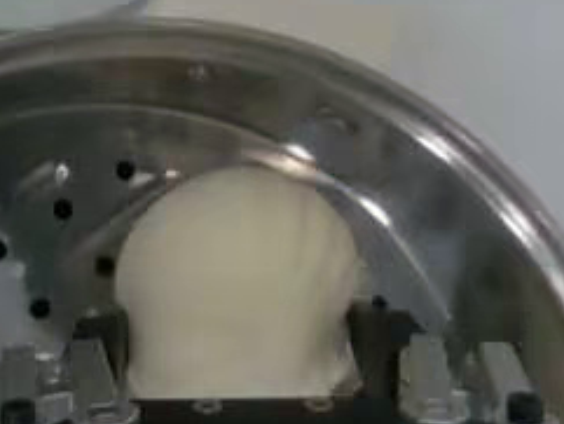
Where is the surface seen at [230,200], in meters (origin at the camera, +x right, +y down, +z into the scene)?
(-0.016, -0.004, 0.231)

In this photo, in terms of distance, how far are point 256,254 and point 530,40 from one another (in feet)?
1.234

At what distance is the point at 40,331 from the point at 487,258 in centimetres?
15.1

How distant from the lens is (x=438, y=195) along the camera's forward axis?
267 mm

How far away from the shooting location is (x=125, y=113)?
0.837 feet

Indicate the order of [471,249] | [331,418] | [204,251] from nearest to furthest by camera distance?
[331,418]
[204,251]
[471,249]

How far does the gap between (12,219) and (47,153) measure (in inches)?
0.93

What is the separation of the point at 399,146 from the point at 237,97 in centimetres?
5.7

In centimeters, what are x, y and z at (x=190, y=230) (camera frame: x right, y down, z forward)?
(-2.8, 0.5, 22.8)

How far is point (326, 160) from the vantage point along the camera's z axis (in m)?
0.275

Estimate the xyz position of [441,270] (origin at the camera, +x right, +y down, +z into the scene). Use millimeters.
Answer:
(57, 21, 288)

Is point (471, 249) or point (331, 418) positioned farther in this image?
point (471, 249)

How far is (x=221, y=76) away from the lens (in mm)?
237

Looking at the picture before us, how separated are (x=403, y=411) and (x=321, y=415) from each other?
0.68 inches

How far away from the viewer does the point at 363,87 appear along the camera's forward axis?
0.258m

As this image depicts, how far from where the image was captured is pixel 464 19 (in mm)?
513

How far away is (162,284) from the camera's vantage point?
22.7cm

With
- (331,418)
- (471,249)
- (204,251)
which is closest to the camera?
(331,418)

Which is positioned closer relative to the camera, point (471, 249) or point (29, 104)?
point (29, 104)

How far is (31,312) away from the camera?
0.832 feet

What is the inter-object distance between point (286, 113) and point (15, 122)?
0.090 metres

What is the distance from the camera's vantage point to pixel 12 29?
389 mm
